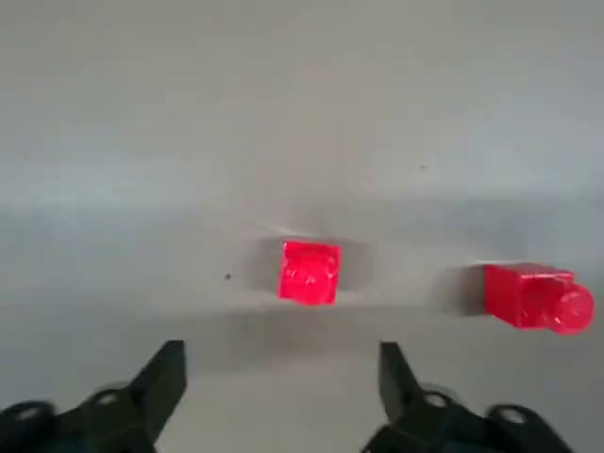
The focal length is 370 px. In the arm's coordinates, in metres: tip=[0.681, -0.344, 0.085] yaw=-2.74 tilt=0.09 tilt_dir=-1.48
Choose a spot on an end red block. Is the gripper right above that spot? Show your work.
End red block: at (310, 272)
Spot straight below the gripper: (289, 306)
Offset right in the image ≈ 0.012 m
Offset up in the image ≈ 0.026 m
Image right, in the arm's axes = (cos(yaw), sin(yaw)) = (cos(-2.74), sin(-2.74)) = (-0.920, -0.391)
Image up, in the arm's axes = (-sin(yaw), cos(yaw)) = (0.391, -0.920)
Move = offset right × image right + offset up × image up = 0.012 × (-0.920, -0.391) + 0.026 × (0.391, -0.920) = (-0.001, -0.029) m
Target = tip + move = (0.681, -0.344) + (-0.001, -0.029) = (0.680, -0.373) m
Length of the move = √((-0.001)² + (-0.029)²) = 0.029 m
Lined up (within 0.02 m)? 0.029 ≥ 0.02, so no
